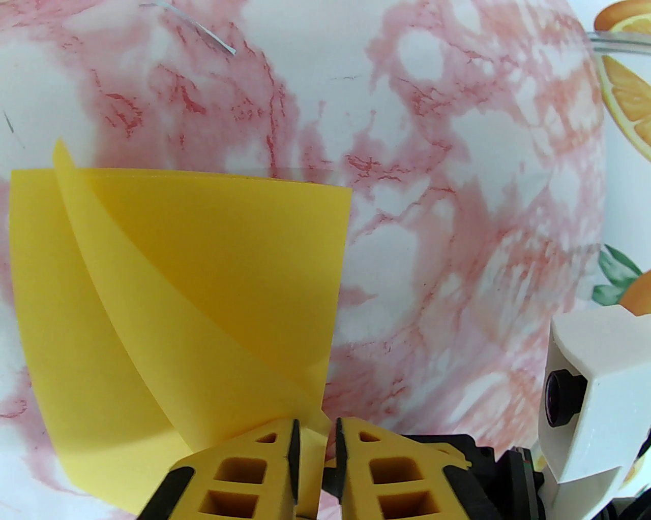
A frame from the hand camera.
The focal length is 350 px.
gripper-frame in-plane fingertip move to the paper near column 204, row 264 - left by 2.3 centimetres / up by 4.3 centimetres
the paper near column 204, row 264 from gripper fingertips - 5.1 centimetres
